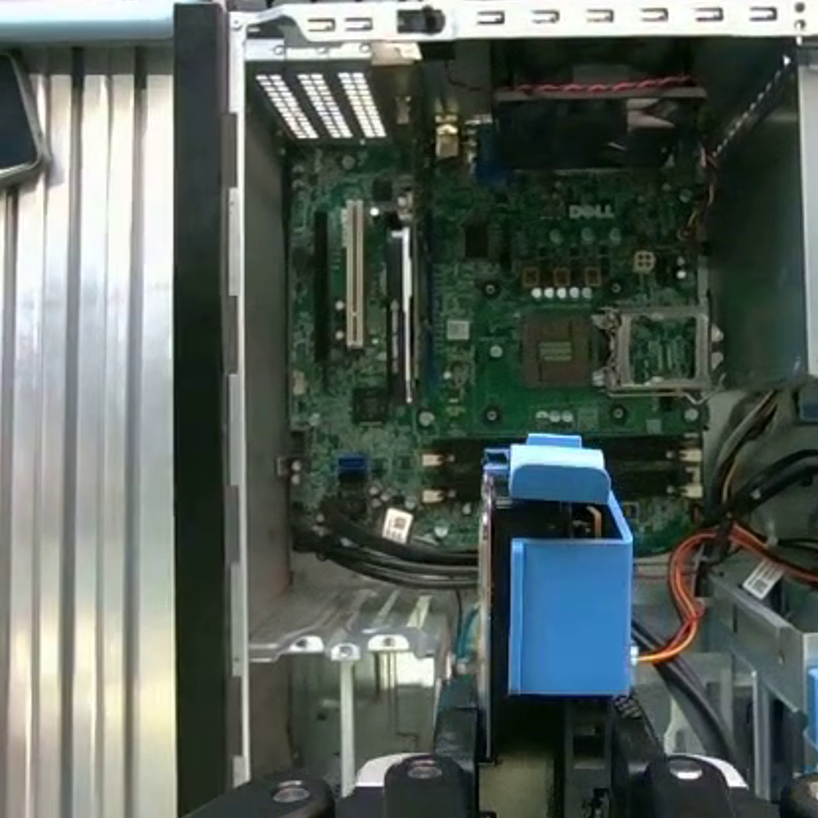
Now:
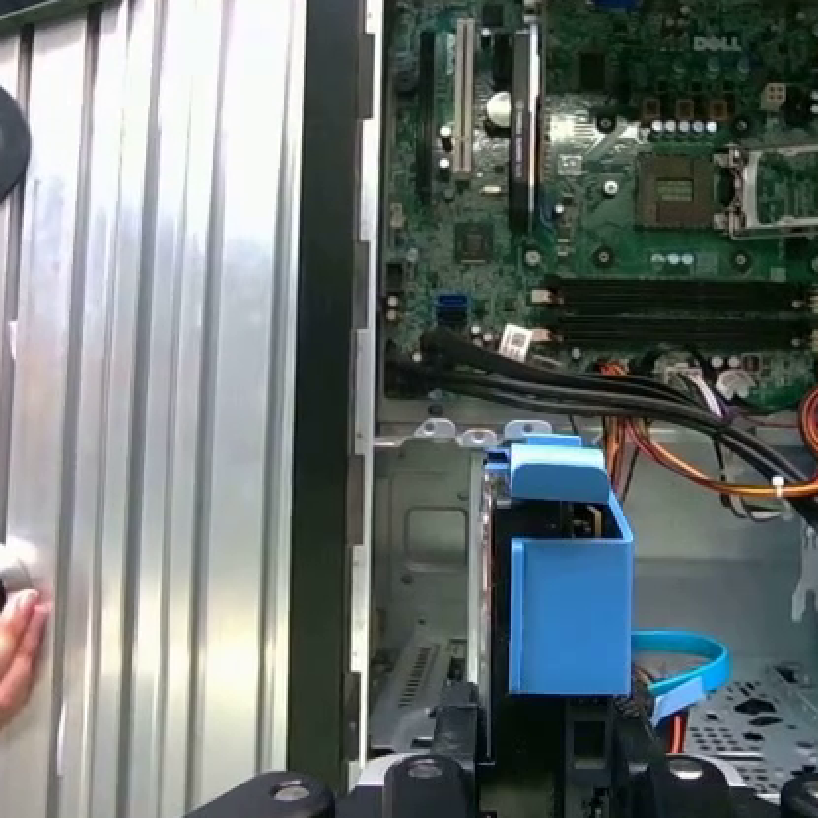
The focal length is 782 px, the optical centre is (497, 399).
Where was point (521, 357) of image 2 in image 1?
[402, 538]
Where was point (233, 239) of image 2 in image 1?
[149, 401]
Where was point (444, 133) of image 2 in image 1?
[338, 304]
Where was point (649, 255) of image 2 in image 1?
[534, 412]
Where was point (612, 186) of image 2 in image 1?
[497, 349]
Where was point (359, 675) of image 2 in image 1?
out of view
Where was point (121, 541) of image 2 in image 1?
[55, 688]
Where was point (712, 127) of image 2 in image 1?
[587, 292]
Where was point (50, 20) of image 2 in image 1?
out of view
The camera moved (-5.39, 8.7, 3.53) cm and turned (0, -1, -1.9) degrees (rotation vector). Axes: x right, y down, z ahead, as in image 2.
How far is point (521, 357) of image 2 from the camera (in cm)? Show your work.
Same point in image 1: (402, 538)
Lens distortion: small
With the camera's turn undone = (402, 538) rotated by (0, 1, 1.9) degrees = (411, 535)
Disparity in y = 535 - 357 = 178 px
Pixels from centre = 535 - 399 = 136 px
Depth = (focal length · move down - pixels from centre · move ahead) / disparity = (782 · 8.7 - 136 · 3.53) / 178 = (6803.4 - 480.08) / 178 = 6323.32 / 178 = 35.5 cm
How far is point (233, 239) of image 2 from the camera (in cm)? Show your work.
Same point in image 1: (149, 401)
Lens distortion: small
With the camera's turn undone = (149, 401) rotated by (0, 1, 1.9) degrees = (165, 390)
Disparity in y = 390 - 239 = 151 px
Pixels from centre = 390 - 399 = -9 px
Depth = (focal length · move down - pixels from centre · move ahead) / disparity = (782 · 8.7 - (-9) · 3.53) / 151 = (6803.4 - (-31.77)) / 151 = 6835.17 / 151 = 45.3 cm
